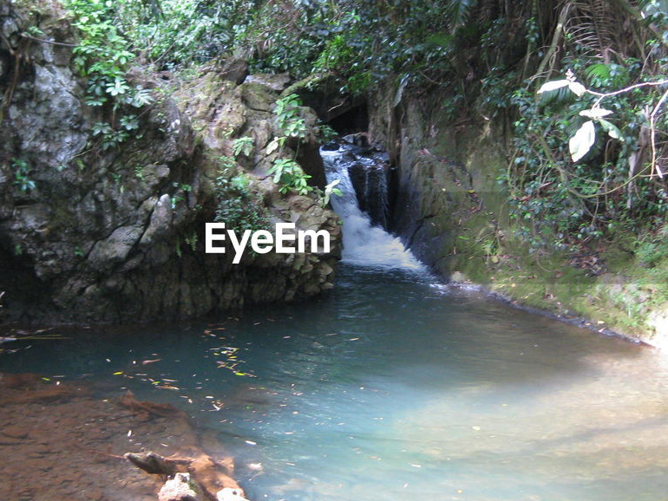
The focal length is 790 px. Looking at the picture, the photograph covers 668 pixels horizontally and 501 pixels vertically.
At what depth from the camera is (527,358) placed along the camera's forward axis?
8.78m

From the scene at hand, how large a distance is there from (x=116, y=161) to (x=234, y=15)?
4261 millimetres

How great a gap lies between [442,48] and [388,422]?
25.4 feet

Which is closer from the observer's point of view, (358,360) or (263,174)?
(358,360)

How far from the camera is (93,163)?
9.07 metres

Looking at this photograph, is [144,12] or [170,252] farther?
[144,12]

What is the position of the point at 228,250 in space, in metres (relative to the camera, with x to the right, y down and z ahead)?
(-1.40, 0.00, 10.48)

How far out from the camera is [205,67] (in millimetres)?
12809

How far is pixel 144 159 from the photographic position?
368 inches

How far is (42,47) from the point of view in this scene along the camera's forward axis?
8668 mm

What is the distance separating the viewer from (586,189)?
36.8ft

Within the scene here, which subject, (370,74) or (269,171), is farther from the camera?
(370,74)

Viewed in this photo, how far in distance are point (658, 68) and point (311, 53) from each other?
6.99 metres

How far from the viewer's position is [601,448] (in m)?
6.42

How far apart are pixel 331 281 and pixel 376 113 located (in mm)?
6208

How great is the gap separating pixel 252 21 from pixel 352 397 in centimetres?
760

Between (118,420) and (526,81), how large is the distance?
329 inches

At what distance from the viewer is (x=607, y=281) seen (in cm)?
1057

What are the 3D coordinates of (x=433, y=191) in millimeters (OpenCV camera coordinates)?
(1778, -1067, 14037)

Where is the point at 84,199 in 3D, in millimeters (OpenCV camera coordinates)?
(-2882, -589, 9106)

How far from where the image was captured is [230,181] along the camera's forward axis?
10328 mm

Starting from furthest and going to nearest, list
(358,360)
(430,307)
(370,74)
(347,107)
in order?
(347,107) → (370,74) → (430,307) → (358,360)

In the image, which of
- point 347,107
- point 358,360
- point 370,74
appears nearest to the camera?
point 358,360
